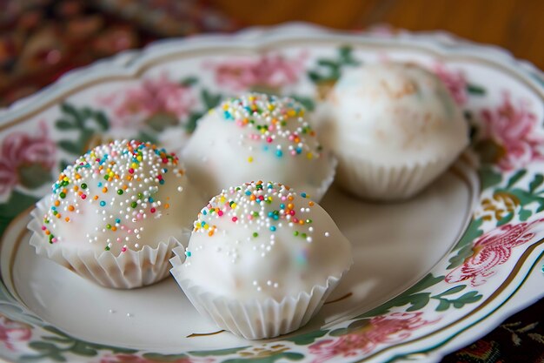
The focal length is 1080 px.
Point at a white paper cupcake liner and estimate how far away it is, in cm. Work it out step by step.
Pixel: (254, 309)
Edge pixels: (186, 295), (313, 314)
Span in pixels = √((313 − 186)² + (314 − 295)²) = 128 px
Physical span ≈ 3.1 cm
Depth = focal length × physical span / span in pixels = 1080 × 3.1 / 128 = 26.2 cm
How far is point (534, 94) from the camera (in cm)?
33.1
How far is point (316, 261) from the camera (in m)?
0.26
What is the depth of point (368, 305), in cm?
27.8
